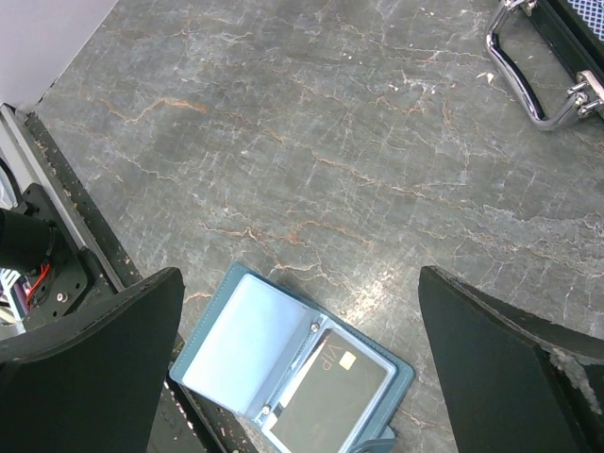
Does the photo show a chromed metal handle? Yep.
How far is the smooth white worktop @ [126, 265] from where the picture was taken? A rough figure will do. I can't find the smooth white worktop in this picture.
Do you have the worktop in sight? Yep.
